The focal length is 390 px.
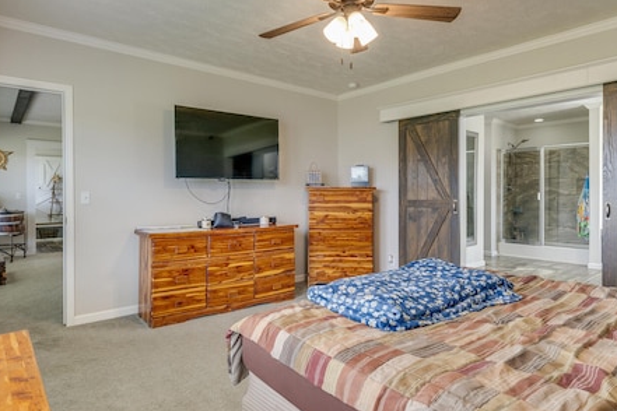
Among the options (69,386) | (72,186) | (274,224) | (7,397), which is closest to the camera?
(7,397)

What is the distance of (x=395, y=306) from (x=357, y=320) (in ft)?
0.56

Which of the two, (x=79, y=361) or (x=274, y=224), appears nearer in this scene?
(x=79, y=361)

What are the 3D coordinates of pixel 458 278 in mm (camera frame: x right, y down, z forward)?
(782, 386, 2073)

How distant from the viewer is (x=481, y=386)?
112 centimetres

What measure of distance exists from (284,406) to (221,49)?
3.28m

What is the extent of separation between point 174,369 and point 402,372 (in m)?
1.99

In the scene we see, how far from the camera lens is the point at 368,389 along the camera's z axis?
118 cm

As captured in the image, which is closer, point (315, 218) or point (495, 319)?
point (495, 319)

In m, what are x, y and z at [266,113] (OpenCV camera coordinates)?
(-0.52, -1.12, 4.81)

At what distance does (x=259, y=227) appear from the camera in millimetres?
4173

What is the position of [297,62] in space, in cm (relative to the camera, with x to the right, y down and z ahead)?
(-12, -152, 416)

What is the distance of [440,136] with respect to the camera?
14.5 ft

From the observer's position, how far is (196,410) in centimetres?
216

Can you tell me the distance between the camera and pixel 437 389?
43.5 inches

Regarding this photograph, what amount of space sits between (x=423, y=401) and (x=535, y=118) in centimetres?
713

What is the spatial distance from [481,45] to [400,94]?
1175 mm

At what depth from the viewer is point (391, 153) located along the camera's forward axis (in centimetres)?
496

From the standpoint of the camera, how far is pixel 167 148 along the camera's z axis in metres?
4.02

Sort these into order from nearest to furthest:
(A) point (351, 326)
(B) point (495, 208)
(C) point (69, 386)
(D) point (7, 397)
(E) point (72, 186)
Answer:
(D) point (7, 397), (A) point (351, 326), (C) point (69, 386), (E) point (72, 186), (B) point (495, 208)

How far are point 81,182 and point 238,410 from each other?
2548 millimetres

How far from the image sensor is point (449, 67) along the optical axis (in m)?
4.27

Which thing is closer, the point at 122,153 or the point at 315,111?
the point at 122,153
